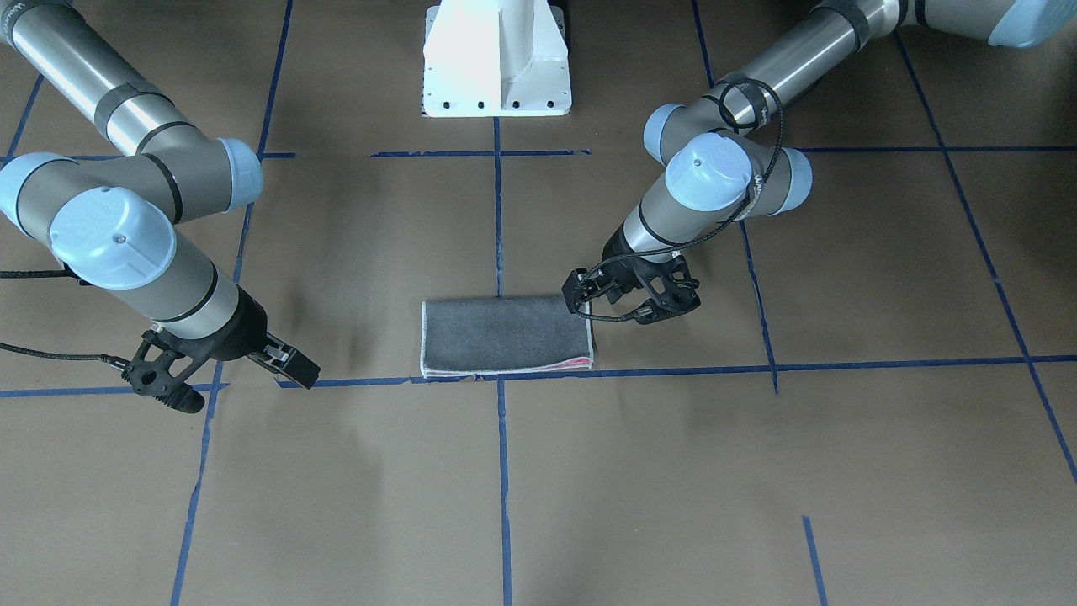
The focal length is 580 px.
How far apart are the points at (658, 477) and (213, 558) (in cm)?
57.8
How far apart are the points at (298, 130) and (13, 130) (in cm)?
46.0
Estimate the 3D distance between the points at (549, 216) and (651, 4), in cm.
54.7
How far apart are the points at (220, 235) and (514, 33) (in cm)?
57.1
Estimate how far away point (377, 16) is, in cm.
111.9
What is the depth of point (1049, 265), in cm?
95.8
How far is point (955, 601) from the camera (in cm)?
74.0
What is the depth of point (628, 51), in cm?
111.5
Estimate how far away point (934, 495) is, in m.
0.790
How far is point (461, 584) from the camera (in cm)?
72.4
